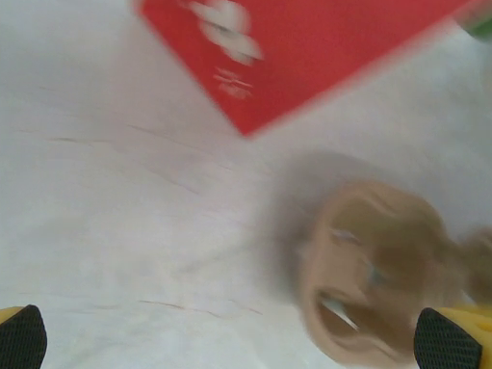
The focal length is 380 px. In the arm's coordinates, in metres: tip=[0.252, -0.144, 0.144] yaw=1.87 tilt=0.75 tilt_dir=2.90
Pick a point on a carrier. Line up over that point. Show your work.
Carrier: pixel (376, 281)
Where the gripper would land: (128, 285)
Error right in the picture ≈ 0.170 m
Error up in the picture ≈ -0.005 m
Picture right, in the arm's axes = (cos(yaw), sin(yaw)) = (cos(1.87), sin(1.87)) = (-0.295, 0.956)
Picture up, in the arm's axes = (-sin(yaw), cos(yaw)) = (-0.956, -0.295)
Move = error right × picture right + error up × picture up = 0.170 × (-0.295, 0.956) + (-0.005) × (-0.956, -0.295) = (-0.045, 0.164) m
New position = tip + move = (0.252, -0.144) + (-0.045, 0.164) = (0.207, 0.020) m
Length of the move = √((-0.045)² + 0.164²) = 0.170 m
Lined up already (within 0.02 m)? 0.170 ≥ 0.02, so no
